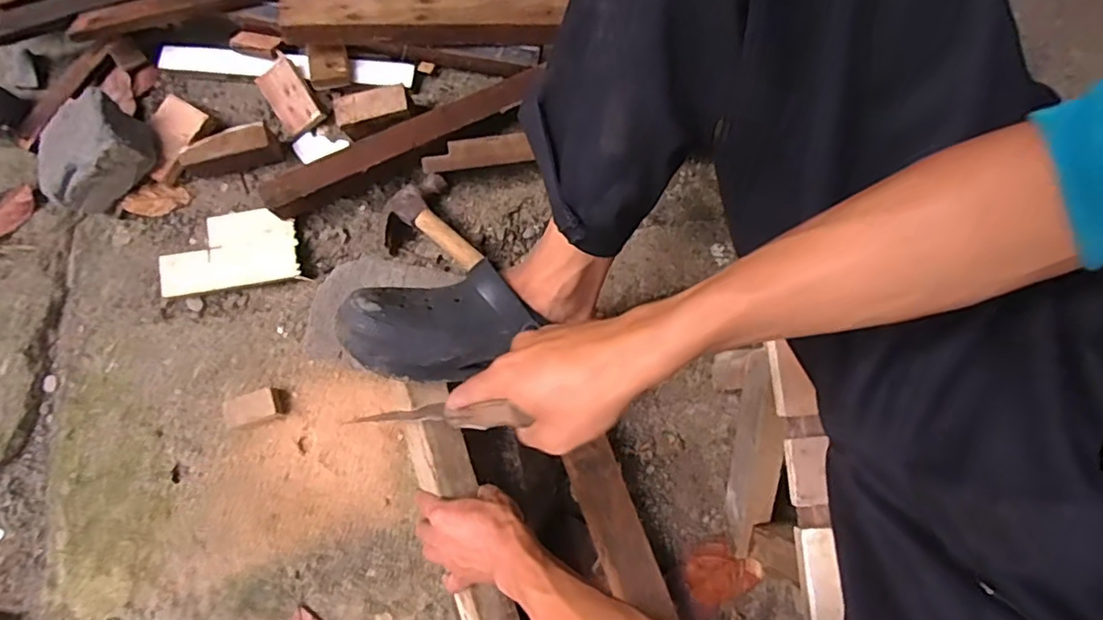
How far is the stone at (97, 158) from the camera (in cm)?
76.0
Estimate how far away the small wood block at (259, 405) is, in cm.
74.4
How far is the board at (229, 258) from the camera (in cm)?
78.5
